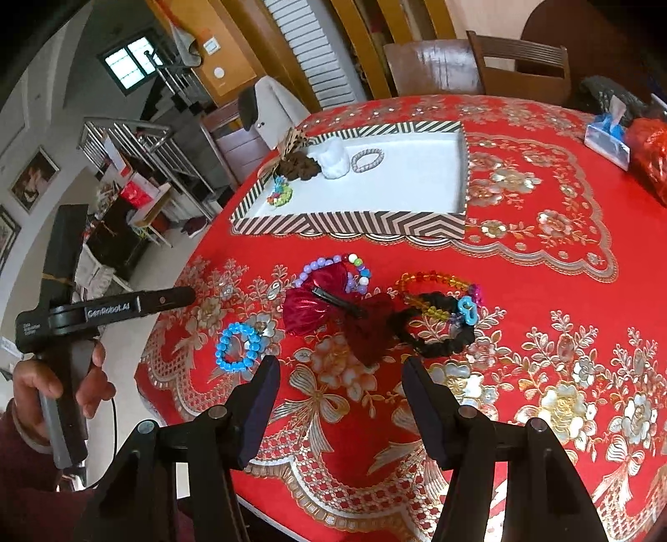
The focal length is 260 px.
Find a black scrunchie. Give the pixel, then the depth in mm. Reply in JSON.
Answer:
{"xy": [434, 329], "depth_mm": 207}

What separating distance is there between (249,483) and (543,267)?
352mm

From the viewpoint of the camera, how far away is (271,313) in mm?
282

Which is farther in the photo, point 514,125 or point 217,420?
point 514,125

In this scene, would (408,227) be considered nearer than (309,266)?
Yes

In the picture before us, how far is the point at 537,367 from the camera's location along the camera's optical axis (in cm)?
15.5

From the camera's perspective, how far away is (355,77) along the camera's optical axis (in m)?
0.91

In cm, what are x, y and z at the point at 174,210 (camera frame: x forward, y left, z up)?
(237.3, 182.5, 96.3)

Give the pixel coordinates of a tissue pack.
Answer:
(605,140)

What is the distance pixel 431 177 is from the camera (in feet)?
0.98

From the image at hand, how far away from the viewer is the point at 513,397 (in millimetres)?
153

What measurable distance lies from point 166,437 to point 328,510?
16.5 centimetres

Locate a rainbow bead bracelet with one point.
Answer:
(434, 282)

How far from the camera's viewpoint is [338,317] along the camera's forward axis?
0.23 meters

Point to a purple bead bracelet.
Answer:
(319, 264)

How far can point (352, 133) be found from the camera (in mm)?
388

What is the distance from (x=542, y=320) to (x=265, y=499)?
0.29 meters

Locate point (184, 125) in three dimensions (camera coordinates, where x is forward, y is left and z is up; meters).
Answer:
(2.397, 2.013, 2.261)

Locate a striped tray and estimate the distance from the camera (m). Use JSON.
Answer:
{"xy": [354, 221], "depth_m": 0.271}

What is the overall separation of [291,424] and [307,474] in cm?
4.9

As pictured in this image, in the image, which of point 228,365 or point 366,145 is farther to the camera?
point 366,145

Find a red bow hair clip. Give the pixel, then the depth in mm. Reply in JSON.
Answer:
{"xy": [338, 313], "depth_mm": 229}

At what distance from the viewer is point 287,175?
406 mm
